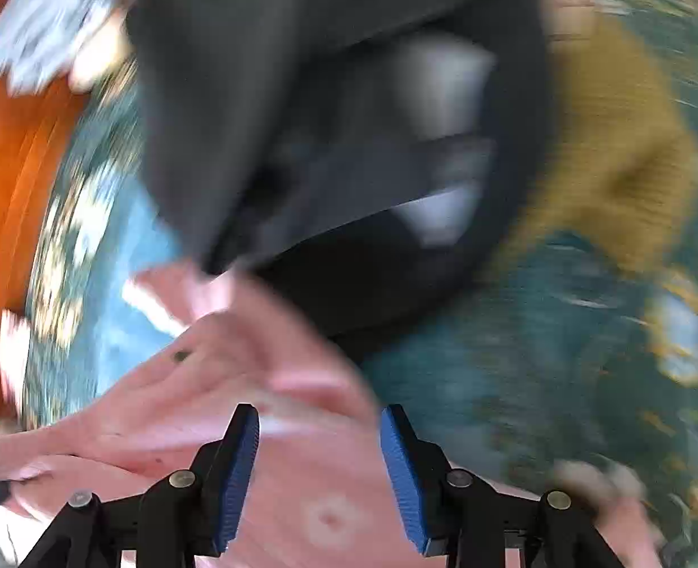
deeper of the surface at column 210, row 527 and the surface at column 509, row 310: surface at column 509, row 310
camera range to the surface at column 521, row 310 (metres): 0.22
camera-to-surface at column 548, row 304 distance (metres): 0.21
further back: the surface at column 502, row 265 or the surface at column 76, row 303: surface at column 76, row 303
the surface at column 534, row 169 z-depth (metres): 0.19
